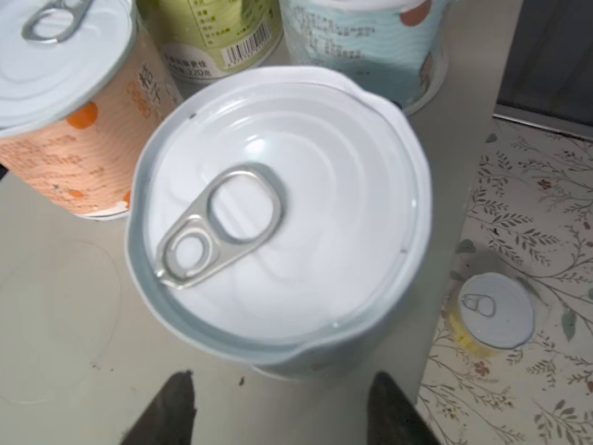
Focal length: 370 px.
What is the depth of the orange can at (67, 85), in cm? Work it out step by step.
True span ≈ 7.1 cm
Endpoints: (6, 167), (133, 0)
Apparent span = √((133 - 6)² + (167 - 0)²) = 210 px
Distance = focal length × true span / apparent span = 370 × 7.1 / 210 = 12.5 cm
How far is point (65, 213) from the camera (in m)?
0.173
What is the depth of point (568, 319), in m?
0.426
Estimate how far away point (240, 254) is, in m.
0.091
